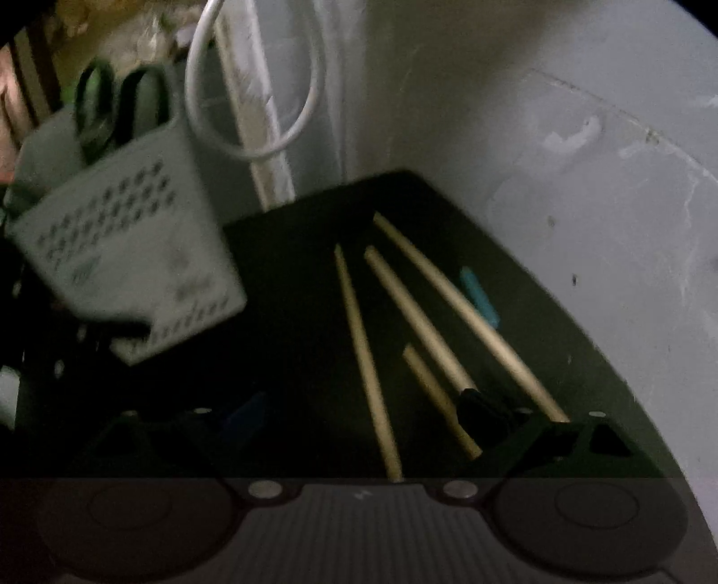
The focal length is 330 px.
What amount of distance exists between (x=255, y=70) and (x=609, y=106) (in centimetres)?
46.2

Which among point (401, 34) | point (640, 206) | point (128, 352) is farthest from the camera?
point (401, 34)

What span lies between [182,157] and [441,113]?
0.695 feet

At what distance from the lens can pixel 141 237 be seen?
15.7 centimetres

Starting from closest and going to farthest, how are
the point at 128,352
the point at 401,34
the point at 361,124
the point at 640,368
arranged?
the point at 640,368 < the point at 128,352 < the point at 401,34 < the point at 361,124

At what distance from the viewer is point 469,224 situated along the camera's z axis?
275 millimetres

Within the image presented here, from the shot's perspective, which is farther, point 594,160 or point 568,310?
point 568,310

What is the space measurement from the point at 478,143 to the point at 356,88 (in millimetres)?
229

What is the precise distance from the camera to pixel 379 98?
332mm

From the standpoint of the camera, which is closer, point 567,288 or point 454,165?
point 567,288

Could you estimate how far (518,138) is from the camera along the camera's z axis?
0.618ft

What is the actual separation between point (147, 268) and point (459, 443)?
0.677 feet

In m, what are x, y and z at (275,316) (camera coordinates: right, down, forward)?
(-0.063, 0.009, 0.229)

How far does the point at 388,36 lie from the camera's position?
0.255 metres

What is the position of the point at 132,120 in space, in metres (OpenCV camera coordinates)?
(-0.129, -0.102, 0.130)

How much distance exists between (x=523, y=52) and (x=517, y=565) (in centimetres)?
23.5

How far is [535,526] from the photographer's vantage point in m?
0.042

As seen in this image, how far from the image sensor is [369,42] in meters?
0.290

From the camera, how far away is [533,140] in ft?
0.584

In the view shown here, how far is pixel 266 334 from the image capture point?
0.720 ft

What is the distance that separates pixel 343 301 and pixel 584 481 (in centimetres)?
19.6

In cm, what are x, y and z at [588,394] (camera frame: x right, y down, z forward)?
(14.0, 5.6, 17.0)
